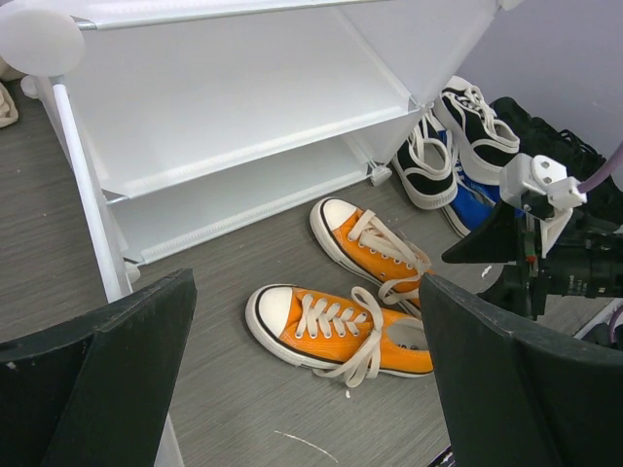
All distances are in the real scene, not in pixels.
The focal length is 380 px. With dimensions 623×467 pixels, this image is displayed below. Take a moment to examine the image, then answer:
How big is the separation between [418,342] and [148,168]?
0.363 metres

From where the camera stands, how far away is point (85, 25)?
18.3 cm

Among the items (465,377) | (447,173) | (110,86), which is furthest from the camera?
(447,173)

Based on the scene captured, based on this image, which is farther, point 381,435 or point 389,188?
point 389,188

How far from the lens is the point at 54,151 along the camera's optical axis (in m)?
0.488

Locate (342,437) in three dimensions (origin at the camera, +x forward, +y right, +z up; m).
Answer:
(0.433, 0.034, -0.232)

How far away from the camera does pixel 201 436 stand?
1.290 feet

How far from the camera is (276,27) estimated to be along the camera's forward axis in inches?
19.02

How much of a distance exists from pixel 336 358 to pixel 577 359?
395 millimetres

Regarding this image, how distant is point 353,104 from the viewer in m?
0.463

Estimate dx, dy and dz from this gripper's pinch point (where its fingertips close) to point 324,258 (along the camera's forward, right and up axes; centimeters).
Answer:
(38.4, 1.9, -1.5)

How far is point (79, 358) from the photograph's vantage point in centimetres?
7.3

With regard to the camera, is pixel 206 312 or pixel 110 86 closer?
pixel 110 86

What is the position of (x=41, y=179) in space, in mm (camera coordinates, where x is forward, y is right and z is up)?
(466, -337, 69)

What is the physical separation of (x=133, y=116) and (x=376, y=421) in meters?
0.430

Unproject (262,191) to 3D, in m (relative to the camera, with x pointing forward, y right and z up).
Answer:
(0.543, -0.072, 0.063)

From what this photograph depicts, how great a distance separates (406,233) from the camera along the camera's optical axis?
0.596 metres

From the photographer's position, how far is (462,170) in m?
0.617

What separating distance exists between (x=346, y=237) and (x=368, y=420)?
0.228 m

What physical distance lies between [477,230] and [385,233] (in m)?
0.136

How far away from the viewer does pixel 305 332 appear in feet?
1.422

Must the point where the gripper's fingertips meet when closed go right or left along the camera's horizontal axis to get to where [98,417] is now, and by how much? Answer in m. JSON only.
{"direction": "left", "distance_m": 0.044}

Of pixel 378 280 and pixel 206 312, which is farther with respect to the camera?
pixel 378 280

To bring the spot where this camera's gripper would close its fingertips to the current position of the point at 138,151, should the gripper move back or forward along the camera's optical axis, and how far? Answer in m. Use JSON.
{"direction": "forward", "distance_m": 0.199}

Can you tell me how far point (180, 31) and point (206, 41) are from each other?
31mm

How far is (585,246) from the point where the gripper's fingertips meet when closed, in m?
0.290

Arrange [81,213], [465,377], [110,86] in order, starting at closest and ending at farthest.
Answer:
[465,377] → [110,86] → [81,213]
